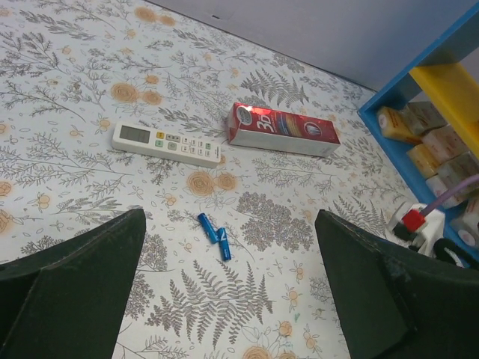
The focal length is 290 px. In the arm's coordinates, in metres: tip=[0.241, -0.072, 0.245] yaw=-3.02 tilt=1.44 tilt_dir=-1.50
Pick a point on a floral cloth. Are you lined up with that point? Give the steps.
Floral cloth: pixel (88, 65)
Going straight down, the gripper lands at: (151, 294)
Error right in the picture ≈ -0.144 m
Error up in the picture ≈ 0.316 m
Picture right, in the arm's axes = (cos(yaw), sin(yaw)) = (cos(-3.02), sin(-3.02)) = (-0.993, -0.121)
Picture up, in the arm's axes = (-sin(yaw), cos(yaw)) = (0.121, -0.993)
Move = error right × picture right + error up × picture up = -0.144 × (-0.993, -0.121) + 0.316 × (0.121, -0.993) = (0.181, -0.296) m
New position = tip + move = (0.241, -0.072) + (0.181, -0.296) = (0.422, -0.368) m
Length of the move = √(0.181² + (-0.296)²) = 0.347 m
Lined up (within 0.02 m)? 0.347 ≥ 0.02, so no
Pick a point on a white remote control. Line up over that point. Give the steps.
White remote control: pixel (133, 138)
Going straight down, the gripper lands at: (151, 294)
Error right in the picture ≈ -0.056 m
Error up in the picture ≈ 0.188 m
Picture right, in the arm's axes = (cos(yaw), sin(yaw)) = (cos(-3.02), sin(-3.02)) = (-0.993, -0.121)
Picture up, in the arm's axes = (-sin(yaw), cos(yaw)) = (0.121, -0.993)
Move = error right × picture right + error up × picture up = -0.056 × (-0.993, -0.121) + 0.188 × (0.121, -0.993) = (0.078, -0.180) m
New position = tip + move = (0.241, -0.072) + (0.078, -0.180) = (0.319, -0.252) m
Length of the move = √(0.078² + (-0.180)²) = 0.196 m
Lined up before the move (within 0.02 m)? 0.196 ≥ 0.02, so no
